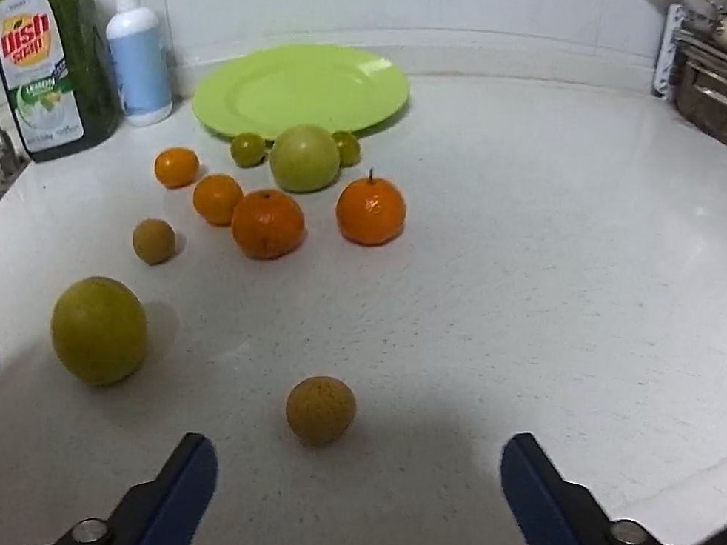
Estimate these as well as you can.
Input: If you cropped rows off the bottom of the photo one at a time, which of the small brown rough-skinned fruit at pixel [320, 406] or the large yellow-green fruit at pixel [98, 319] would disappear first?
Output: the small brown rough-skinned fruit
Input: Suppose the image were accidentally flipped left-to-right. On which side of centre would the large yellow-green fruit at pixel [98, 319] then be, left or right?
Output: right
Input: To help someone find the large yellow-green fruit at pixel [98, 319], should I tell them to look left of the small brown rough-skinned fruit at pixel [320, 406] in the image?
Output: yes
